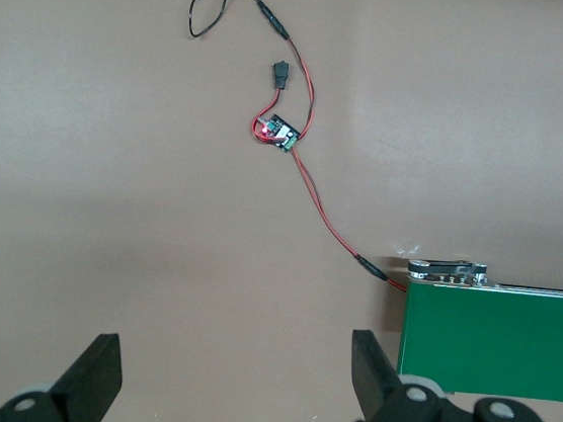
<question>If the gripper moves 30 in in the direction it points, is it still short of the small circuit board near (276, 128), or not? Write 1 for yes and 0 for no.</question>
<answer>0</answer>
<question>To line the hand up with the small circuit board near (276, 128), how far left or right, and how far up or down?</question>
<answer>Roughly 1.1 in right and 4.7 in up.</answer>
